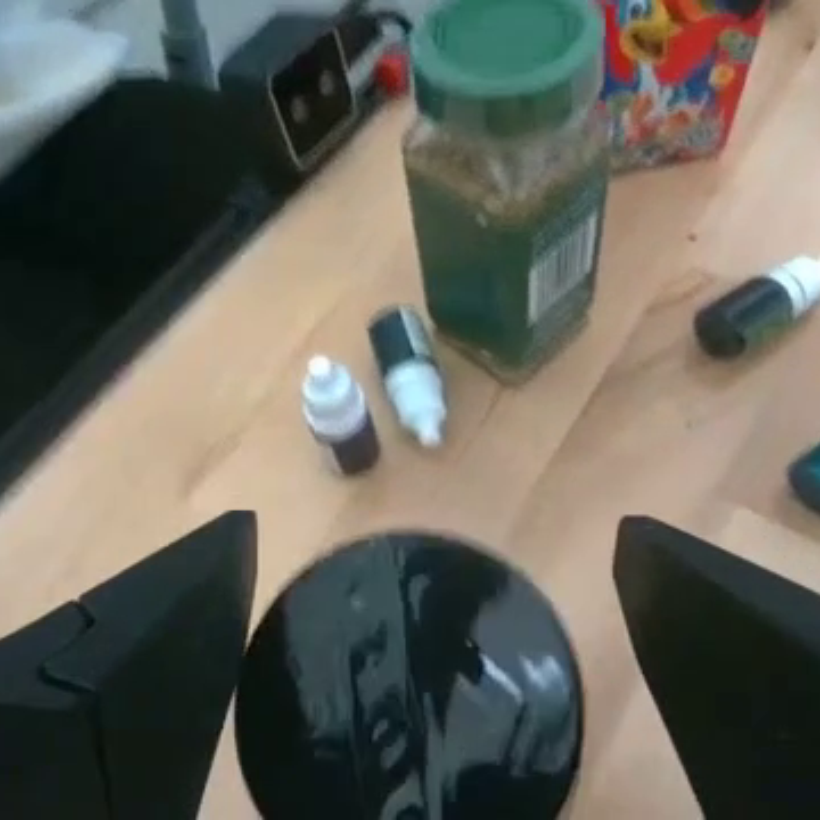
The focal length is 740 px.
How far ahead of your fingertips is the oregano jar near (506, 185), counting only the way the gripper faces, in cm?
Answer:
8.9
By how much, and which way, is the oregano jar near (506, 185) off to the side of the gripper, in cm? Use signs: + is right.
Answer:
1.9
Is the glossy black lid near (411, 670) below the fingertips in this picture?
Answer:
yes
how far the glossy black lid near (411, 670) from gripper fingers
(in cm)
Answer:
2.3
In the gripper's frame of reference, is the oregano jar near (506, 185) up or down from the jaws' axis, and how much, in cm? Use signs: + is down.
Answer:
-4.5
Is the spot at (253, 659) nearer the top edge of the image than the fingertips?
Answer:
no
